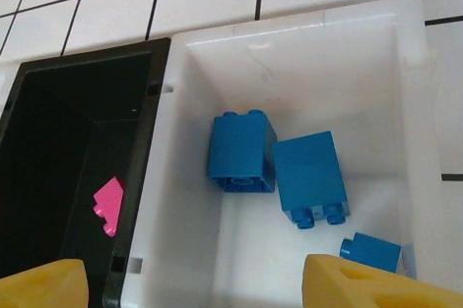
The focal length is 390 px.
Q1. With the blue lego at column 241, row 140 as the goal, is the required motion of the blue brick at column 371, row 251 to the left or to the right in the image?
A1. left

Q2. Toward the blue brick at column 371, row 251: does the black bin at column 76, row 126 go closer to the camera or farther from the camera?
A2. closer

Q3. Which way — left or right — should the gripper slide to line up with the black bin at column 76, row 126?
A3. left

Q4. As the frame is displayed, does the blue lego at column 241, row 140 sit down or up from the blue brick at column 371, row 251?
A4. up

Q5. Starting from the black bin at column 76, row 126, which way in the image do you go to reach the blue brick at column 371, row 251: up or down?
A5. down

